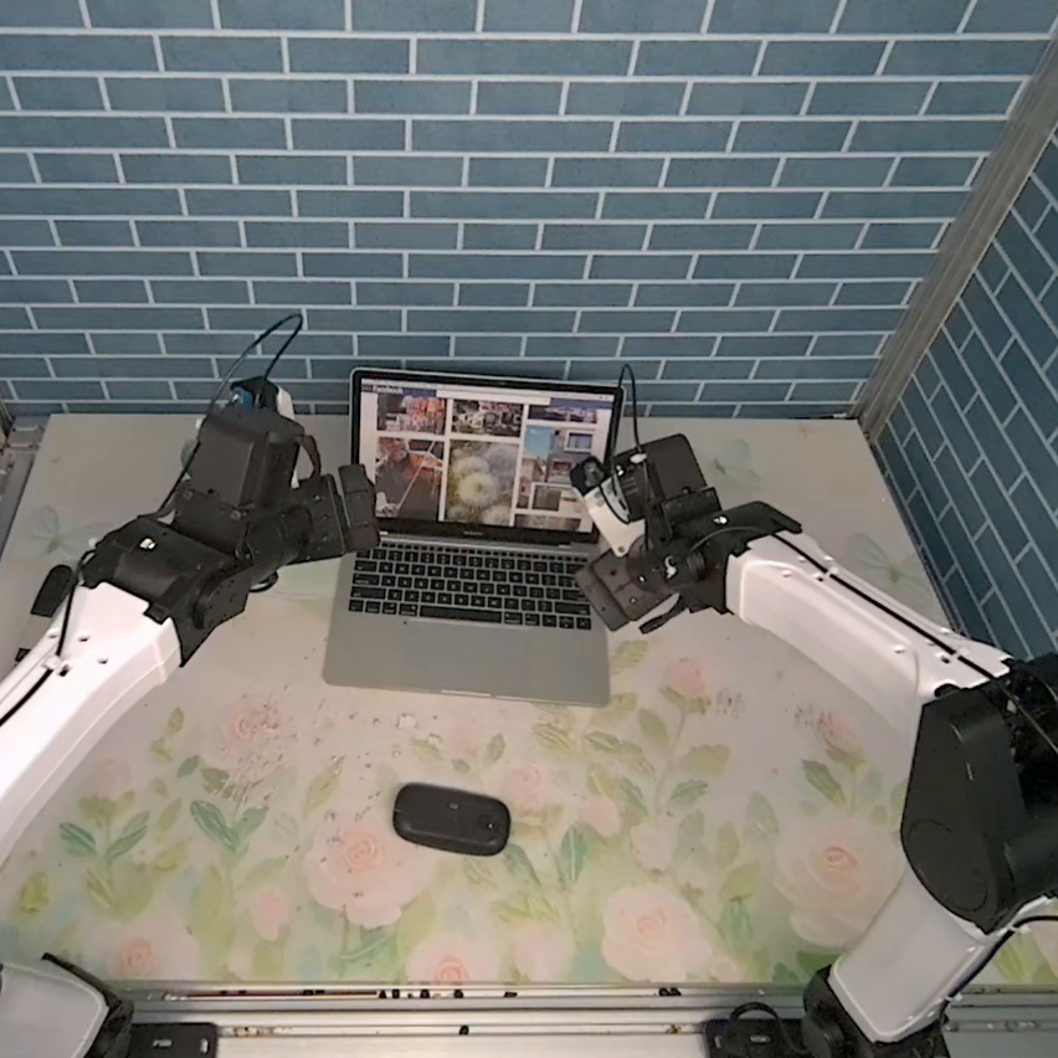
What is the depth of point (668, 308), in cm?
112.5
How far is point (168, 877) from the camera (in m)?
0.857
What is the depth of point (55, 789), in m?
0.480
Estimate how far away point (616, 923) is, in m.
0.834
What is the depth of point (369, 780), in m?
0.914
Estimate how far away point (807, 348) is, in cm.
118.4
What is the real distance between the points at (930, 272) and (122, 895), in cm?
111.8
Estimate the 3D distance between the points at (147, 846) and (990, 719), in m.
0.709
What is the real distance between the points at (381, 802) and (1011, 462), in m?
0.762
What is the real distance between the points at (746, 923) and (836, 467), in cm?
62.4
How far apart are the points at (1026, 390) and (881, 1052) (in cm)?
68.5
